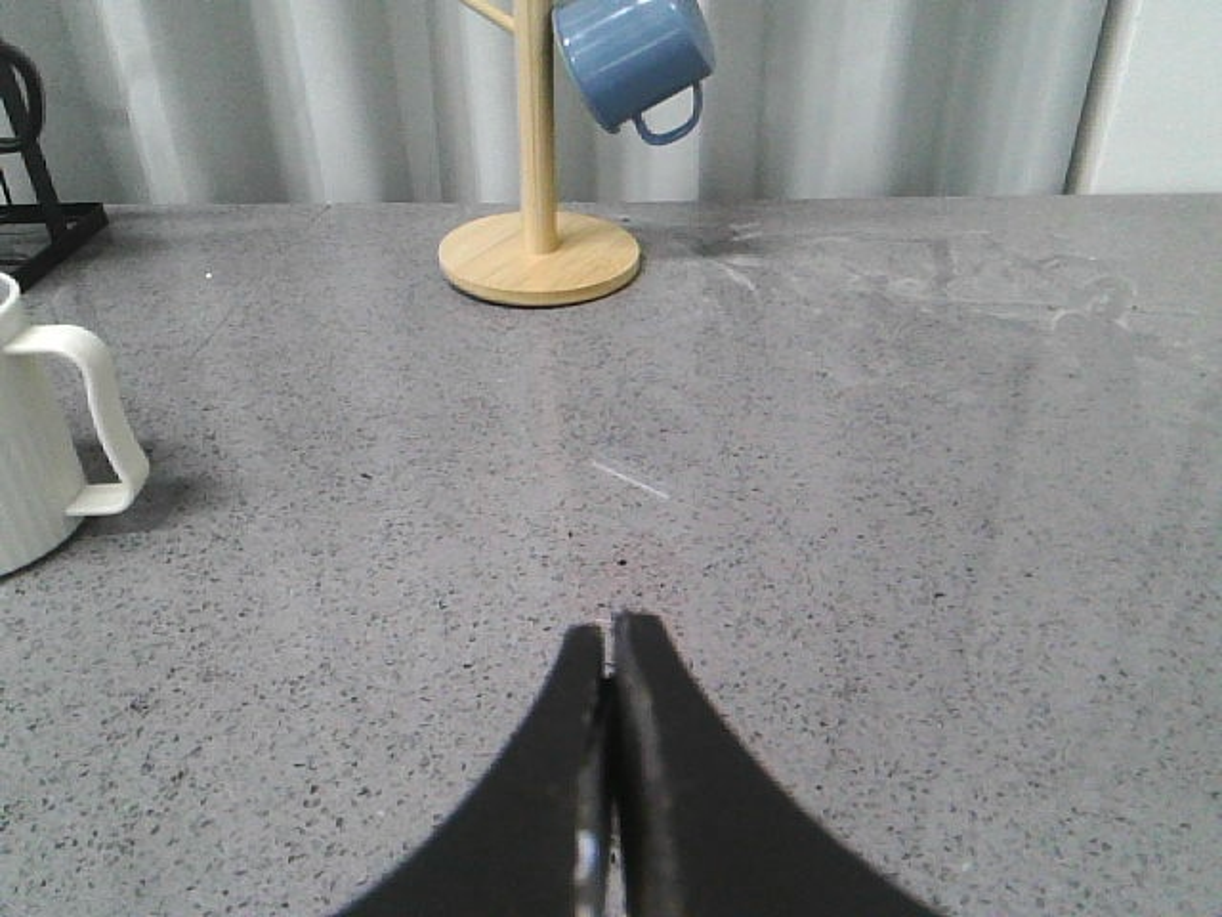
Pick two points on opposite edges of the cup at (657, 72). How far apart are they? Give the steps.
Physical size ≈ 7.8 cm
Edge pixels: (569, 72), (711, 72)
Size in the image = 711 − 569 = 142 px
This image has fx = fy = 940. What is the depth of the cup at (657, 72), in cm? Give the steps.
Depth = focal length × physical size / size in the image = 940 × 7.8 / 142 = 51.6 cm
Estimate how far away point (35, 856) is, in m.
0.257
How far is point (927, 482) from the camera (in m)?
0.397
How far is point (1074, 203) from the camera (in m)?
0.680
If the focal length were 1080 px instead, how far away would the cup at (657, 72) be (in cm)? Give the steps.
Depth = focal length × physical size / size in the image = 1080 × 7.8 / 142 = 59.3 cm
